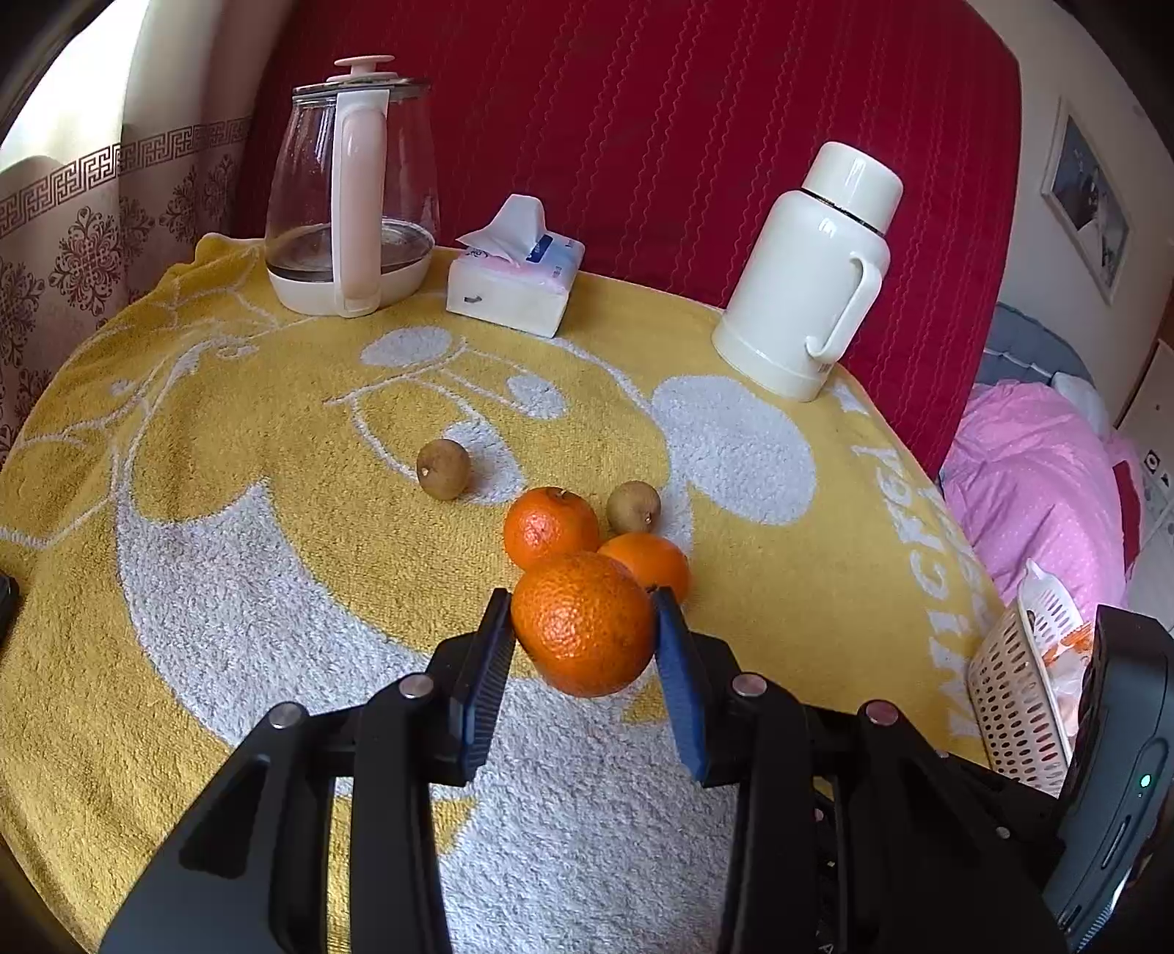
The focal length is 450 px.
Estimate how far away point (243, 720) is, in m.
0.11
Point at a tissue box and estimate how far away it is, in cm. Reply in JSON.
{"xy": [523, 296], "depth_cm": 31.1}
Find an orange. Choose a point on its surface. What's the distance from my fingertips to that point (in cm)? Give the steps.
Where the fingertips would meet: at (581, 601), depth ≈ 13.1 cm
Orange: at (580, 614), depth ≈ 9.8 cm
Forward = object depth − fingertip depth = 9.8 − 13.1 = -3.3 cm
Right of the fingertips ≈ 0.0 cm
Down from the fingertips ≈ -0.6 cm
Straight-line distance = √(forward² + right² + down²) = √((-3.3)² + 0.0² + (-0.6)²) = 3.4 cm
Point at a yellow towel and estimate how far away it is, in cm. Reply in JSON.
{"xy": [221, 538], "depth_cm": 15.1}
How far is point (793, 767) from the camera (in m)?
0.06
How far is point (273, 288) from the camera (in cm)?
29.6
